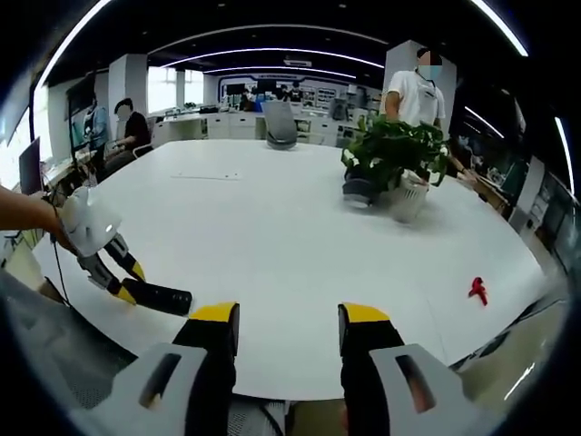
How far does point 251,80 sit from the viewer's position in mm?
4716

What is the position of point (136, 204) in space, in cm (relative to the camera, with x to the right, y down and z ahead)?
(-47.0, -4.0, 45.1)

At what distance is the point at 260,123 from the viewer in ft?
8.019

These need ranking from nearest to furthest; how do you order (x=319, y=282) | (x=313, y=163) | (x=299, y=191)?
(x=319, y=282) → (x=299, y=191) → (x=313, y=163)

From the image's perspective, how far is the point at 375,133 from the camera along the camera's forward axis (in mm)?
491

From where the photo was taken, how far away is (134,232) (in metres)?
0.356

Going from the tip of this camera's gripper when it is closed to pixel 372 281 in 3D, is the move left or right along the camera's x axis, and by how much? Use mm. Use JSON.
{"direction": "right", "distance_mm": 143}

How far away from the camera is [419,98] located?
0.859 m

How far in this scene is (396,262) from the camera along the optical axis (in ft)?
1.171

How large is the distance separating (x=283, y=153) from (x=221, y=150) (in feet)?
1.052

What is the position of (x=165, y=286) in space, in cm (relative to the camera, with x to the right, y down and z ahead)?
(-21.2, 11.8, 26.4)

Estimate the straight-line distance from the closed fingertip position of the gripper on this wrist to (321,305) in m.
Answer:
0.173

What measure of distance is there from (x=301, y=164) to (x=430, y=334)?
0.728 metres

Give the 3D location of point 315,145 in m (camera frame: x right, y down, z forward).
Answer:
(0.157, -0.435, 1.092)

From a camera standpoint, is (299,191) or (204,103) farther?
(204,103)

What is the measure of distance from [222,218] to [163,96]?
5.628 metres

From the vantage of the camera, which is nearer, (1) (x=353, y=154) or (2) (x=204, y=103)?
(1) (x=353, y=154)

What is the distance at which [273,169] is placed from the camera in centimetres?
70.9

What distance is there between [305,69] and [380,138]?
18.644 ft

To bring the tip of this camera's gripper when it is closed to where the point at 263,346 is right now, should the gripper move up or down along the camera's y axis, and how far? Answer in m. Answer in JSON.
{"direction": "down", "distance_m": 0.117}

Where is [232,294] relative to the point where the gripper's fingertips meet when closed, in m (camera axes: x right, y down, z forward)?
(-0.101, 0.066, 0.149)

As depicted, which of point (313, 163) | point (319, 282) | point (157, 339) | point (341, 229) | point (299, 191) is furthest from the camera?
point (313, 163)

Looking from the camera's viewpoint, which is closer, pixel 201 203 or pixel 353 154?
pixel 201 203

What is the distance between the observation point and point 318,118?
2366 mm

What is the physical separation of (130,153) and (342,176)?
84.48 inches

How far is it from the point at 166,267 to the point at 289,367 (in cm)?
27.2

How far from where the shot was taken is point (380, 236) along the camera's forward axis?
42.6 centimetres
